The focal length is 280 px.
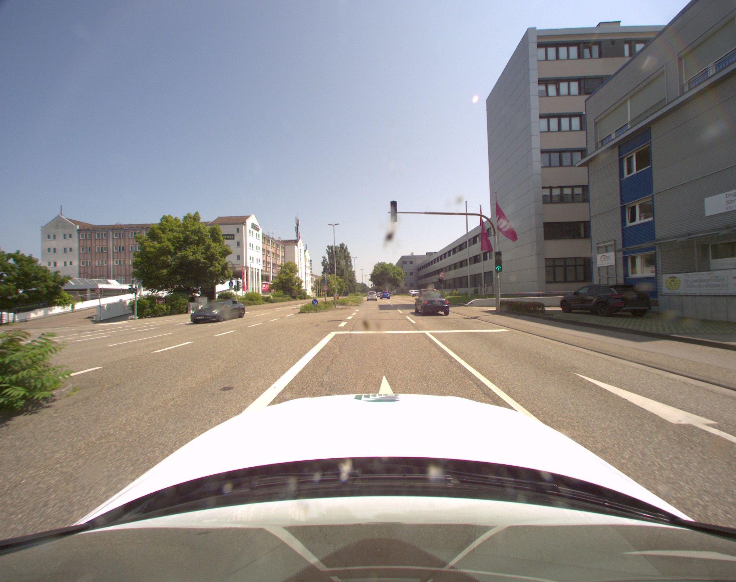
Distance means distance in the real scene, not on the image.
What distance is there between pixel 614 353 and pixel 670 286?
10.4 metres

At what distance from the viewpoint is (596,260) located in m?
18.3

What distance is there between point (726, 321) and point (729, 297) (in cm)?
94

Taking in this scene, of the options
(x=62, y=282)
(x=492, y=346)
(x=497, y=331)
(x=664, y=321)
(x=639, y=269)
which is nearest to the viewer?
(x=492, y=346)

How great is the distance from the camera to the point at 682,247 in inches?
520

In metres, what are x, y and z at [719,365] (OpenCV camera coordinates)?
(6.24, 1.34, 4.95)

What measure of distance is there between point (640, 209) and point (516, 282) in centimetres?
1172

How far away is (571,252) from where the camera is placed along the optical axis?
2498 centimetres

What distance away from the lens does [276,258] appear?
77548 millimetres

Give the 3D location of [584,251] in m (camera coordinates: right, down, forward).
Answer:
(19.16, -3.40, 24.96)

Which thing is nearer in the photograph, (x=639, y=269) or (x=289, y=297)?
(x=639, y=269)

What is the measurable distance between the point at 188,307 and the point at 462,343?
28629 mm

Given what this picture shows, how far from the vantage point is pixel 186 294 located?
29.2m

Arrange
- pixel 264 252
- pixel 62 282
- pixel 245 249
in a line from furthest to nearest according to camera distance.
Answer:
pixel 264 252, pixel 245 249, pixel 62 282

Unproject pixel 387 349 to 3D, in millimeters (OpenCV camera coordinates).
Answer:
(367, 1553, 7191)

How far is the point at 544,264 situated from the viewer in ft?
80.4

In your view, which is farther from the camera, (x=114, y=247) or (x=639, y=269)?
(x=114, y=247)

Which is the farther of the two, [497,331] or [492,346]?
[497,331]

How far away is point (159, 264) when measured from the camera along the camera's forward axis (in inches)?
1028

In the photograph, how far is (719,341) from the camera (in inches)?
269

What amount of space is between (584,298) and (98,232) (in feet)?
275

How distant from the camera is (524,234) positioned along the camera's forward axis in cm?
2659

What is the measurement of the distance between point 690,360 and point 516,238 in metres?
21.3
